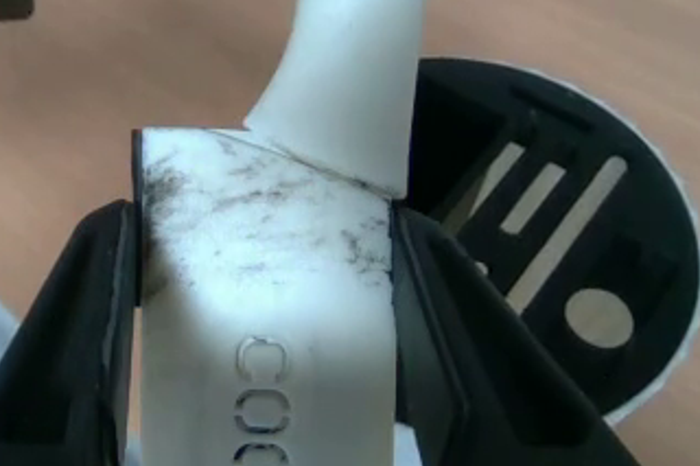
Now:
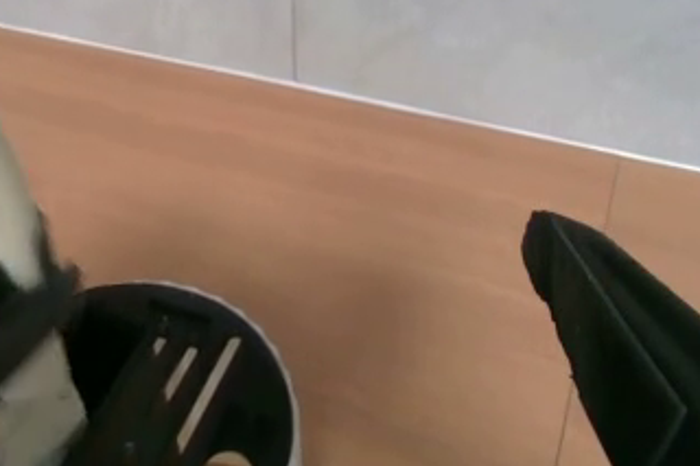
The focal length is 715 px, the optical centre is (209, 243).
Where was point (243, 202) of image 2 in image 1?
[518, 22]
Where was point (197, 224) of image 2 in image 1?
[460, 36]
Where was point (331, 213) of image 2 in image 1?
[626, 54]
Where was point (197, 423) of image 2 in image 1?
[567, 247]
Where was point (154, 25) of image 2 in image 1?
out of view
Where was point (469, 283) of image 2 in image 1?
out of view
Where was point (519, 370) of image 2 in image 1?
out of view
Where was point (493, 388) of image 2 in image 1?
out of view
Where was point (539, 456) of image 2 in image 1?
out of view
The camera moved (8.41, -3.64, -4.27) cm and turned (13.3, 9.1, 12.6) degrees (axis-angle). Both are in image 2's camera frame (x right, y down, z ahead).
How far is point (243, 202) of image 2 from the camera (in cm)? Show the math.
Match in image 1: (518, 22)
Lens distortion: small
With the camera's turn undone = (518, 22) rotated by (-13.3, -9.1, -12.6) degrees = (348, 156)
Parallax in x = 348 − 243 = 105 px
Pixels from centre = 348 − 209 = 139 px
Depth = (focal length × move right − pixels from centre × move ahead) ÷ parallax = (715 × 8.41 − 139 × (-4.27)) ÷ 105 = (6013.15 − (-593.53)) ÷ 105 = 6606.68 ÷ 105 = 62.9 cm
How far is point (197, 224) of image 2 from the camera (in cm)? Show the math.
Match in image 1: (460, 36)
Lens distortion: small
With the camera's turn undone = (460, 36) rotated by (-13.3, -9.1, -12.6) degrees = (302, 177)
Parallax in x = 302 − 197 = 105 px
Pixels from centre = 302 − 209 = 93 px
Depth = (focal length × move right − pixels from centre × move ahead) ÷ parallax = (715 × 8.41 − 93 × (-4.27)) ÷ 105 = (6013.15 − (-397.11)) ÷ 105 = 6410.26 ÷ 105 = 61.1 cm
